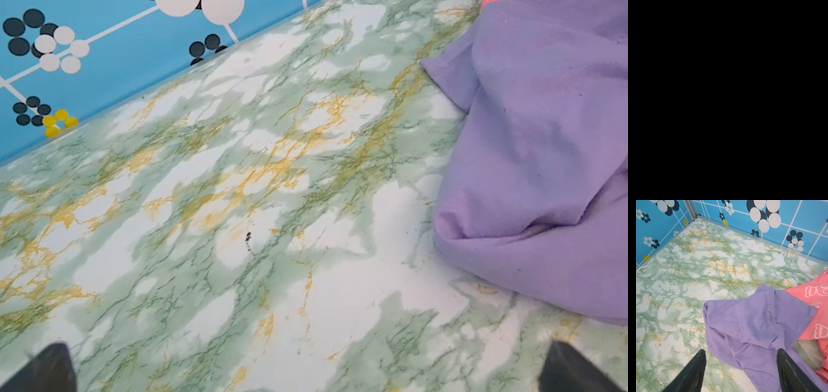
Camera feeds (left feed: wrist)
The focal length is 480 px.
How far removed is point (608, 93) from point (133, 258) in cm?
36.9

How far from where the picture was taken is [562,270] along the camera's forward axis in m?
0.283

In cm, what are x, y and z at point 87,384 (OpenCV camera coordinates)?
(-15.6, 11.8, 35.4)

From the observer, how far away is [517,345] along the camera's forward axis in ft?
1.002

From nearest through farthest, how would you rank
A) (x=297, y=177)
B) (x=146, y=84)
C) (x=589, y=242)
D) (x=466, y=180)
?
(x=589, y=242) → (x=466, y=180) → (x=297, y=177) → (x=146, y=84)

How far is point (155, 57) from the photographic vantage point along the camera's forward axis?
57.4cm

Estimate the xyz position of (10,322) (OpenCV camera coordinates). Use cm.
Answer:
(-24.4, 9.1, 40.1)

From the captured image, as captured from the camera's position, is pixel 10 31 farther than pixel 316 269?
Yes

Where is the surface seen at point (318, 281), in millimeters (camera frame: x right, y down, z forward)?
(3, 54, 358)

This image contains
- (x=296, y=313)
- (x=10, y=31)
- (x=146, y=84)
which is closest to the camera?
(x=296, y=313)

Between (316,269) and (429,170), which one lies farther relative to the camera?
(429,170)

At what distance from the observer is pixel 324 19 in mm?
556

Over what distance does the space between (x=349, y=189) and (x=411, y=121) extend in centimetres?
8.6

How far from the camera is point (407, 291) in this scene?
338 millimetres

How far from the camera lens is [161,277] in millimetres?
391

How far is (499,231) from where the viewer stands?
0.297 m

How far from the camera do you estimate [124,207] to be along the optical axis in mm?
447

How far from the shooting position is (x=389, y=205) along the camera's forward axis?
37.9 centimetres

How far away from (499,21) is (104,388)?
15.94 inches

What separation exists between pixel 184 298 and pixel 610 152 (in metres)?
0.299

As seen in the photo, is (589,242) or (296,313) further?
(296,313)

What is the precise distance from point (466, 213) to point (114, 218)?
0.309 meters

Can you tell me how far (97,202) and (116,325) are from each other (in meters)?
0.130
